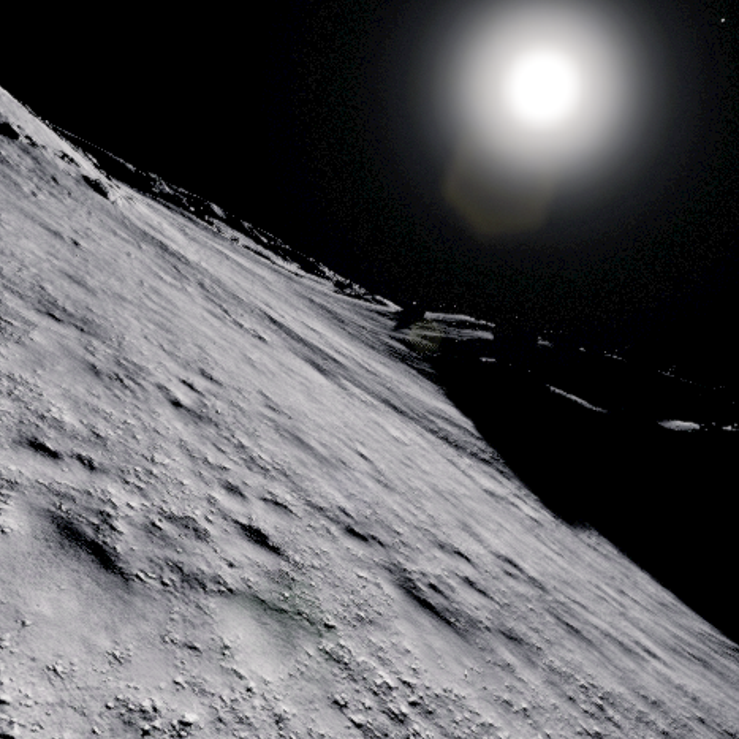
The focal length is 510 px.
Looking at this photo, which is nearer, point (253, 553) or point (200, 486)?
point (253, 553)

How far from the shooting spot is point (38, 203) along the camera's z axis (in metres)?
15.8

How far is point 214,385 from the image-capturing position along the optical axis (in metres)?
9.86

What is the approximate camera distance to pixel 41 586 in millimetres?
3524

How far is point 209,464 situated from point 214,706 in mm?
3655

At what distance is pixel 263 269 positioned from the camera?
176 feet

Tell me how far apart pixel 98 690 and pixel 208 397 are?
6251mm

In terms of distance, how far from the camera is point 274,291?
119 feet

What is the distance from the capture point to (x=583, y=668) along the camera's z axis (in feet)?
24.7

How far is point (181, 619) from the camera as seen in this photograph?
3.94 metres

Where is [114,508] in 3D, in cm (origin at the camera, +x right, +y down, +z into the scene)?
(-236, 131, 476)

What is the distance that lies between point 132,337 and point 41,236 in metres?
5.17

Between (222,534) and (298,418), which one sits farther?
(298,418)

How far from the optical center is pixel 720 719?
885 centimetres

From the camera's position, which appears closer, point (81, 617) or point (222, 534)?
point (81, 617)

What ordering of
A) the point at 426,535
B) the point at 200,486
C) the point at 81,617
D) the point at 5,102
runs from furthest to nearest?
the point at 5,102 > the point at 426,535 > the point at 200,486 > the point at 81,617

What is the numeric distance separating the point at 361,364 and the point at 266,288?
423 inches

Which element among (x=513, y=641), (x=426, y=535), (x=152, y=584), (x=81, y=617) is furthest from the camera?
(x=426, y=535)

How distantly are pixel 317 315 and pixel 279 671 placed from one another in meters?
35.2

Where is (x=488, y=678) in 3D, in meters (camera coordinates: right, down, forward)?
(1.41, 3.67, 5.71)

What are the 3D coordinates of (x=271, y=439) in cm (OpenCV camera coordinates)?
(-171, 126, 896)

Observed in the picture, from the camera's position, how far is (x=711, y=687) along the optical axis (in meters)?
10.3

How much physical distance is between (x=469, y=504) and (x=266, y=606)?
9.24 metres
